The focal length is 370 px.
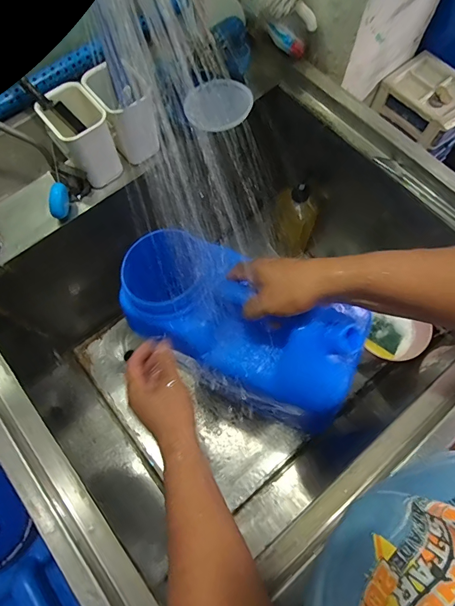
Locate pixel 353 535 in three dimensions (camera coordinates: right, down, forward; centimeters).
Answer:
(11.9, 22.1, 35.1)

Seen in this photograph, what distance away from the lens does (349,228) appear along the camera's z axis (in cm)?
88.9

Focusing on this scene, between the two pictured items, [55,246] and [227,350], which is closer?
[227,350]

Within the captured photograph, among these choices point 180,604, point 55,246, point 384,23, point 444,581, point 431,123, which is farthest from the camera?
point 55,246

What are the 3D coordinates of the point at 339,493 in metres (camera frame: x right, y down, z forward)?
(0.132, 0.224, 0.435)

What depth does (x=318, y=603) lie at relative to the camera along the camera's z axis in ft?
1.098

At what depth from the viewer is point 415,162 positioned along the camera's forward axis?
0.571 meters

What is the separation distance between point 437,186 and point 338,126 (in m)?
0.189

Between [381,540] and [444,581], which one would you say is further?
[381,540]

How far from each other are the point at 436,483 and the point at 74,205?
1.920ft

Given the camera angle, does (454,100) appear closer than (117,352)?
Yes

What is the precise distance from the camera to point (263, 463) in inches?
31.92

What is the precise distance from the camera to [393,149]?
22.94 inches

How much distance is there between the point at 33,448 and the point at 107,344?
454 millimetres

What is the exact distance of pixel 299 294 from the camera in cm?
35.8

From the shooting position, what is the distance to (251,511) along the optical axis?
2.545 ft

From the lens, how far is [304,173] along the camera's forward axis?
0.730 metres

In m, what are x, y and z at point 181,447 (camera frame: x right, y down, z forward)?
(-0.048, 0.152, 0.388)

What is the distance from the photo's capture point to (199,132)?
0.608 metres

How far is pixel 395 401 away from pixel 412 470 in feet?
1.686

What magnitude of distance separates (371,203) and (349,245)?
0.107 m

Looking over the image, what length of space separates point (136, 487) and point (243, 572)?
1.745ft

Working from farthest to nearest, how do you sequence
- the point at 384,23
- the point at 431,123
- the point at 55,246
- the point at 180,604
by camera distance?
the point at 55,246, the point at 431,123, the point at 384,23, the point at 180,604
